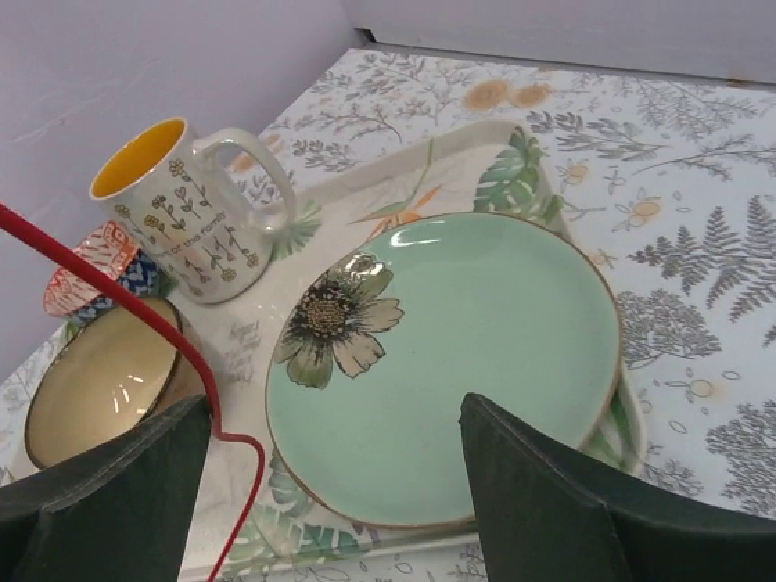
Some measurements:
Would a move to the left bring the gripper in line with the glazed green flowered plate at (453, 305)? Reply YES or NO.
Answer: NO
How far ahead of the fingertips is the flowered mug, measured along the gripper's pointing direction (cm)? A rough figure will do.
Answer: roughly 23cm
how far ahead of the gripper tips is the glazed green flowered plate along its axis
Use cm. A rough figure will do.
Answer: roughly 14cm
The flowered mug on the left side of the tool? Reply YES or NO.
Answer: YES
